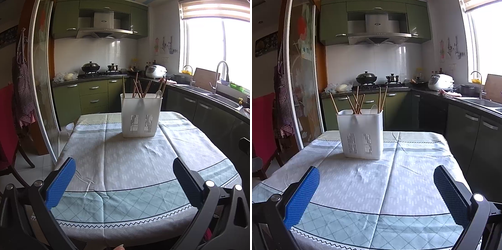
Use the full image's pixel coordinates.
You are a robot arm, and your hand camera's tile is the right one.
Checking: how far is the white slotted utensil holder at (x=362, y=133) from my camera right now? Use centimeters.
Along the camera's viewing axis, the white slotted utensil holder at (x=362, y=133) is 42.7 centimeters out.
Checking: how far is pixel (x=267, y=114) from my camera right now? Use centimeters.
Along the camera's viewing axis, pixel (x=267, y=114) is 96.8 centimeters out.
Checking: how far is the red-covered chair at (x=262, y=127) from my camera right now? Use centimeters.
Along the camera's viewing axis, the red-covered chair at (x=262, y=127) is 88.4 centimeters out.
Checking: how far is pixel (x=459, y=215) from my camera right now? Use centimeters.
Along the camera's viewing axis, pixel (x=459, y=215) is 6.1 centimeters out.
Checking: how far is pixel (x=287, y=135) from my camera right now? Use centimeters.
Along the camera's viewing axis, pixel (x=287, y=135) is 131.2 centimeters out.
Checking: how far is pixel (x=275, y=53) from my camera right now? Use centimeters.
Along the camera's viewing axis, pixel (x=275, y=53) is 187.4 centimeters out.
